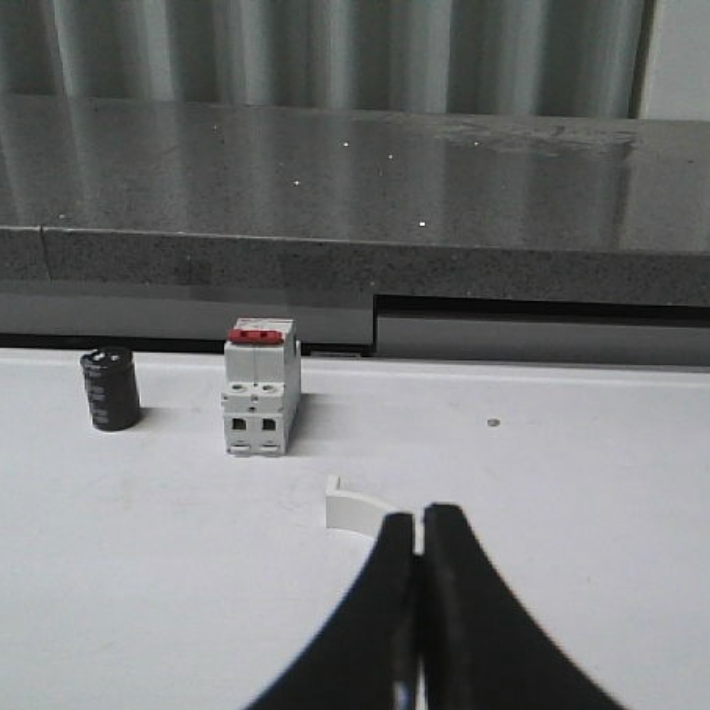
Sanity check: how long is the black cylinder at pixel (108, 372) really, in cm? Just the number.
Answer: 5.1
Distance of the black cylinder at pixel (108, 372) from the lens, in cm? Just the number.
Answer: 47.1
